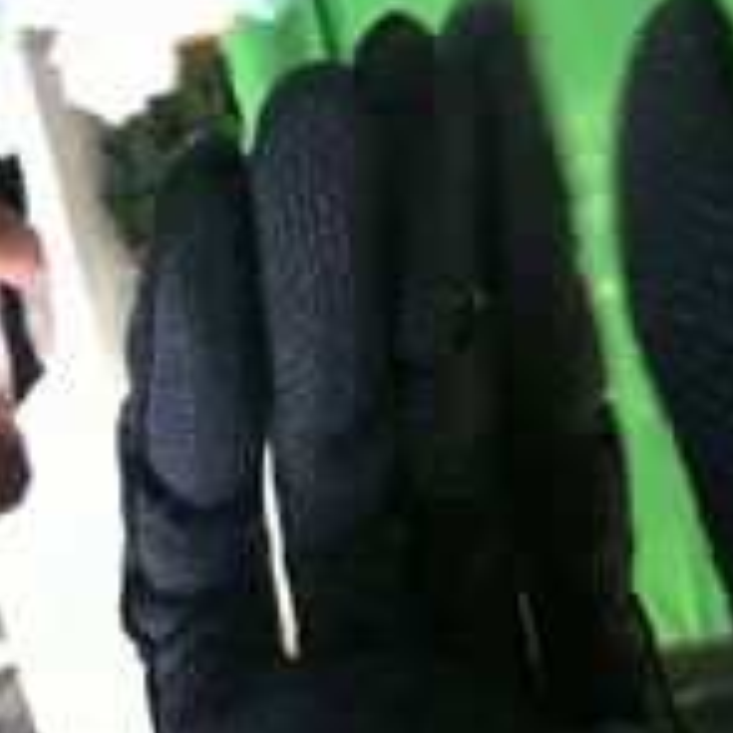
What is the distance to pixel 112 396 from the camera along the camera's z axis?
10.298 ft

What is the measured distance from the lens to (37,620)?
3.636m

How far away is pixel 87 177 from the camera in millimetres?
2974

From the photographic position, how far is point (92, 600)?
3.459m

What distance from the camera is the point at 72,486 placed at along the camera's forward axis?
331.7cm

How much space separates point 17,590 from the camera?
365.1cm

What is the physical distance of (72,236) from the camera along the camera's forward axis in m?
2.939
